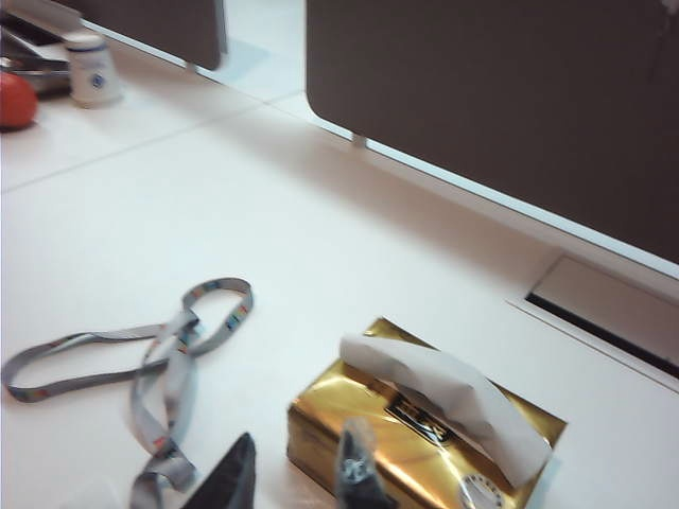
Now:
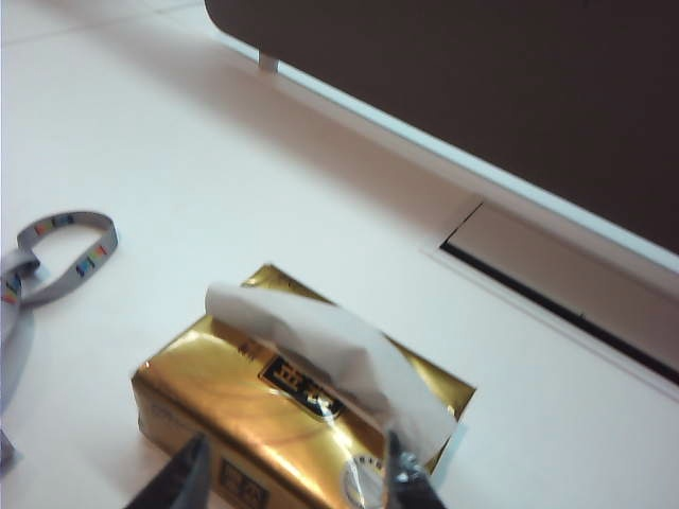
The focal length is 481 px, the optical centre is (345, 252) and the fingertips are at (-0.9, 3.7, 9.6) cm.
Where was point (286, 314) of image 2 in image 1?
[405, 358]
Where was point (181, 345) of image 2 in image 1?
[323, 383]
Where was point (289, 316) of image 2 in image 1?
[407, 359]
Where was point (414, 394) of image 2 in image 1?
[513, 425]
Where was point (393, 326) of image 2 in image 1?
[487, 368]
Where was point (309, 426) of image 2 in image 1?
[427, 450]
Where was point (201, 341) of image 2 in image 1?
[337, 381]
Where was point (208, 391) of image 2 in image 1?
[346, 420]
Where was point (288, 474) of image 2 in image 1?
[413, 487]
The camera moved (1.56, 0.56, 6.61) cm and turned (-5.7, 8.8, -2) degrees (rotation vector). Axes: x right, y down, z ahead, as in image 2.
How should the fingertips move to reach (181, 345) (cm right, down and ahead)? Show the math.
In image 1: (323, 383)
Lens distortion: small
With the camera's turn undone = (323, 383) rotated by (5.7, -8.8, 2) degrees = (245, 333)
Disparity in x = 245 - 181 = 64 px
Pixels from centre = 245 - 345 = -100 px
Depth = (focal length · move right - pixels from centre · move ahead) / disparity = (481 · 1.56 - (-100) · 6.61) / 64 = (750.36 - (-661)) / 64 = 1411.36 / 64 = 22.1 cm
Right of the camera = (x - centre x) · depth / focal length = (181 - 345) · 22.1 / 481 = -7.5 cm
Down from the camera = (y - centre y) · depth / focal length = (345 - 252) · 22.1 / 481 = 4.3 cm
Offset = (right, down, depth) - fingertips = (-7.5, 4.3, 22.1) - (-0.9, 3.7, 9.6) = (-6.6, 0.6, 12.5) cm
Between the fingers? no
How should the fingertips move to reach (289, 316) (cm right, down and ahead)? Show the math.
In image 1: (407, 359)
Lens distortion: small
With the camera's turn undone = (407, 359) rotated by (5.7, -8.8, 2) degrees = (329, 310)
Disparity in x = 329 - 289 = 40 px
Pixels from centre = 329 - 345 = -16 px
Depth = (focal length · move right - pixels from centre · move ahead) / disparity = (481 · 1.56 - (-16) · 6.61) / 40 = (750.36 - (-105.76)) / 40 = 856.12 / 40 = 21.4 cm
Right of the camera = (x - centre x) · depth / focal length = (289 - 345) · 21.4 / 481 = -2.5 cm
Down from the camera = (y - centre y) · depth / focal length = (316 - 252) · 21.4 / 481 = 2.8 cm
Offset = (right, down, depth) - fingertips = (-2.5, 2.8, 21.4) - (-0.9, 3.7, 9.6) = (-1.6, -0.9, 11.8) cm
Between the fingers? no
